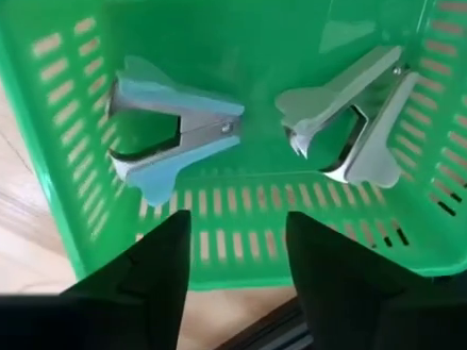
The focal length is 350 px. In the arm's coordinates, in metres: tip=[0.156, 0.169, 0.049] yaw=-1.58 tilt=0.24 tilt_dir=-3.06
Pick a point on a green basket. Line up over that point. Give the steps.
Green basket: pixel (248, 37)
Spot straight below the gripper: (233, 152)
Offset right in the picture ≈ 0.006 m
Offset up in the picture ≈ 0.044 m
Picture right, in the arm's axes = (cos(yaw), sin(yaw)) = (cos(-1.58), sin(-1.58)) = (-0.009, -1.000)
Picture up, in the arm's axes = (-sin(yaw), cos(yaw)) = (1.000, -0.009)
Move = offset right * picture right + offset up * picture up = 0.006 * (-0.009, -1.000) + 0.044 * (1.000, -0.009) = (0.044, -0.006) m
Goal = tip + move = (0.156, 0.169) + (0.044, -0.006) = (0.200, 0.163) m
Length of the move = sqrt(0.044^2 + (-0.006)^2) = 0.044 m
Already lined up (within 0.02 m)? 0.044 >= 0.02, so no
